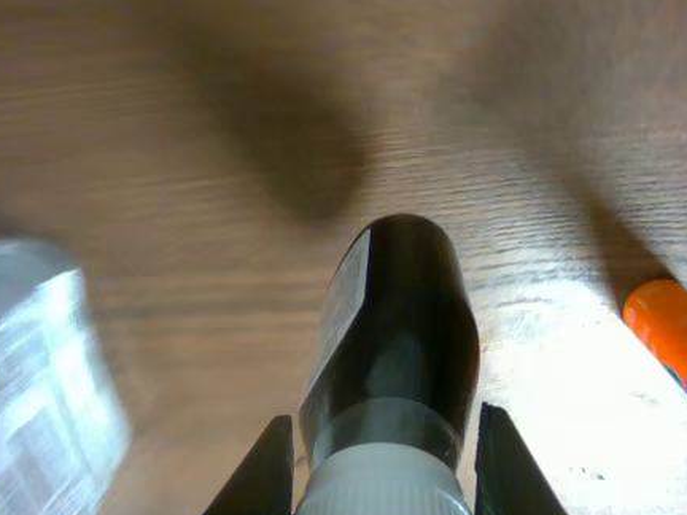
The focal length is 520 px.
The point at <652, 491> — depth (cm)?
Somewhere near 26.0cm.
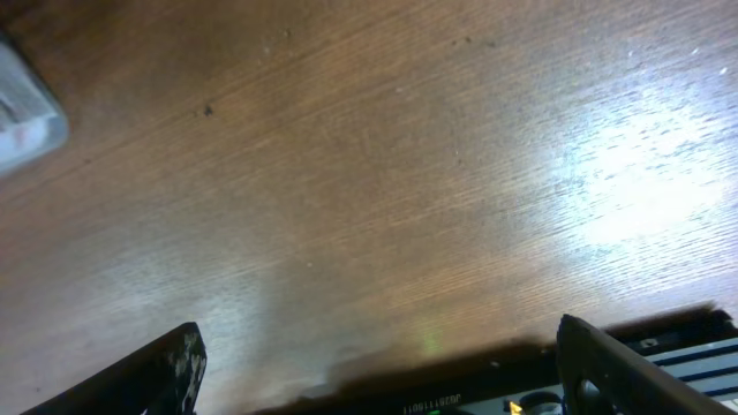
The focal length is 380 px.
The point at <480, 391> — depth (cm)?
Somewhere near 26.7cm.
